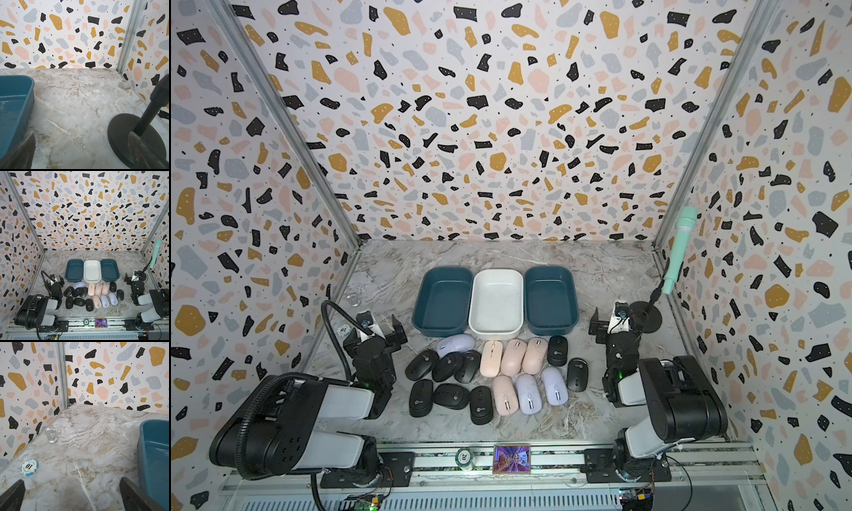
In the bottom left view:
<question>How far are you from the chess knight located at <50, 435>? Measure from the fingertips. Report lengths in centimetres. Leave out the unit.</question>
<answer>20.0</answer>
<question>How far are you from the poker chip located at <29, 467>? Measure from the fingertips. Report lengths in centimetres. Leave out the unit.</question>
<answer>17.1</answer>
